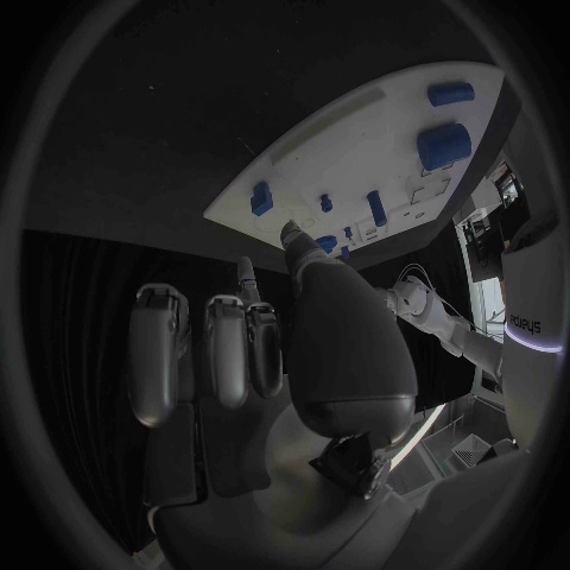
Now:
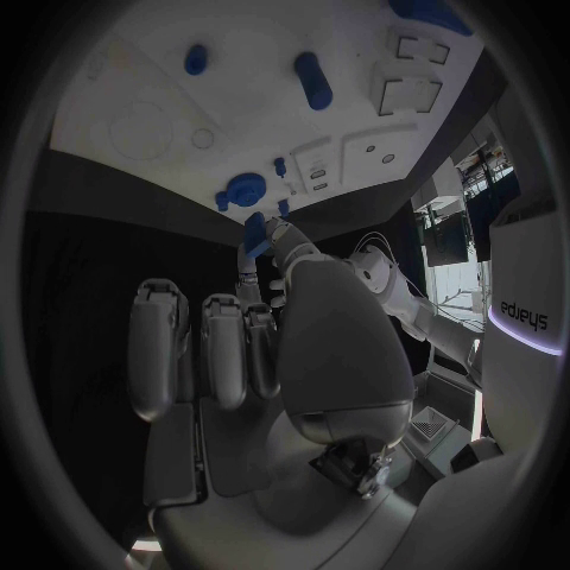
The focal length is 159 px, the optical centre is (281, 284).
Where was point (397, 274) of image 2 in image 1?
[433, 298]
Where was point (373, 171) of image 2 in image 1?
[409, 222]
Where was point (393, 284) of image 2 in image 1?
[430, 306]
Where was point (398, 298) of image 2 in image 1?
[435, 318]
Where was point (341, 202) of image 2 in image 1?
[386, 241]
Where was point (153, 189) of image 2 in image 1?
[263, 244]
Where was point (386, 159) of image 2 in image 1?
[418, 216]
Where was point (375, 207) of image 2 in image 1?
[414, 239]
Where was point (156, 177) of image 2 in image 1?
[269, 238]
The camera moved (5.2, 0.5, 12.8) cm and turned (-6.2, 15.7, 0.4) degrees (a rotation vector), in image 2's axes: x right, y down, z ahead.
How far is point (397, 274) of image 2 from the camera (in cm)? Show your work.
Same point in image 1: (433, 298)
Lens distortion: too large to triangulate
Depth ≈ 35.2 cm
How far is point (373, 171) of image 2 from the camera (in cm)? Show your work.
Same point in image 1: (409, 222)
Lens distortion: too large to triangulate
Depth ≈ 22.9 cm
